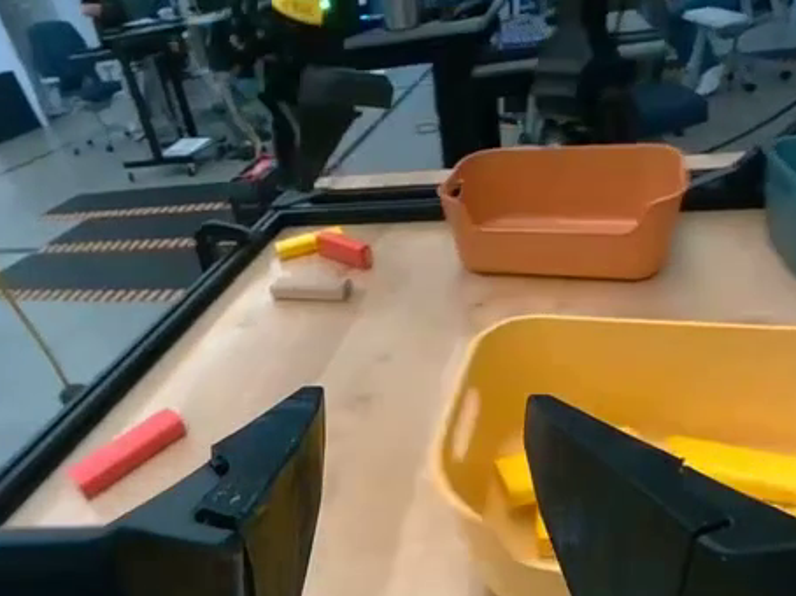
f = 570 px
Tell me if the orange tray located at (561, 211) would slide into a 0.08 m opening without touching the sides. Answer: no
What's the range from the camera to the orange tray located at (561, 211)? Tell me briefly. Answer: About 0.596 m from the camera.
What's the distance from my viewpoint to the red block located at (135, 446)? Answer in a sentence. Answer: It's 0.385 m away.
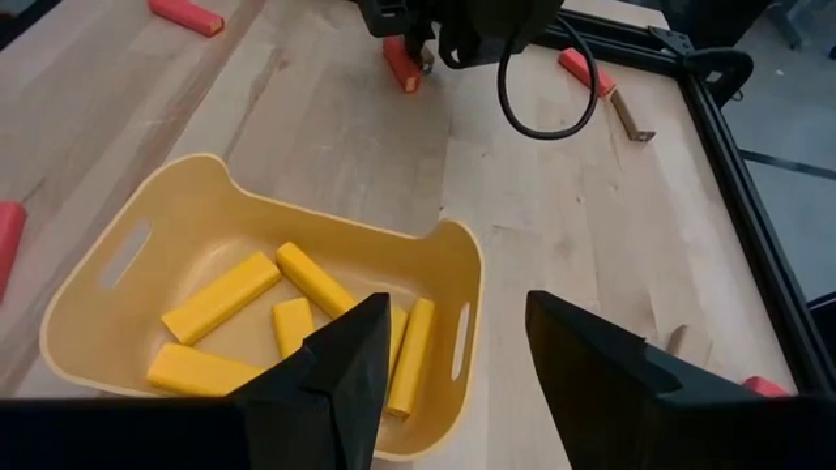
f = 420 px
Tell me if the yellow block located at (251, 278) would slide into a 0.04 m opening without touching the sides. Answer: yes
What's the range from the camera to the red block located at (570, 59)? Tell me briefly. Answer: About 0.517 m from the camera.
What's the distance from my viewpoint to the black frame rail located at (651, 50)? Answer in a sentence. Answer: It's 0.558 m away.
